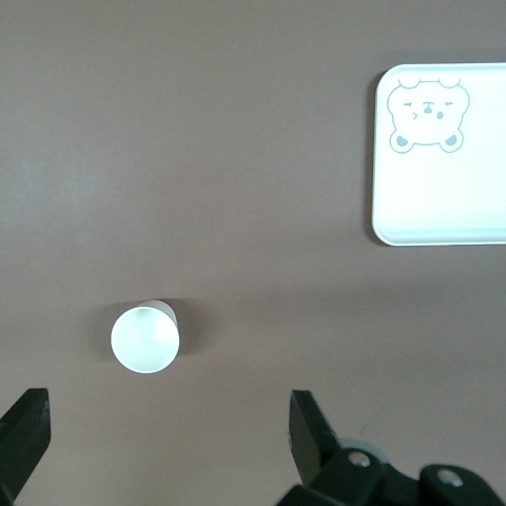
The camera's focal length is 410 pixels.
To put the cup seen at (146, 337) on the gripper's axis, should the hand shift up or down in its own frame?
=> down
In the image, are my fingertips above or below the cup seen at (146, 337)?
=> below
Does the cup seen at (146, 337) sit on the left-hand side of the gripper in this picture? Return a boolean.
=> true
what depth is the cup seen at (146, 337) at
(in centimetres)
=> ~46.3 centimeters
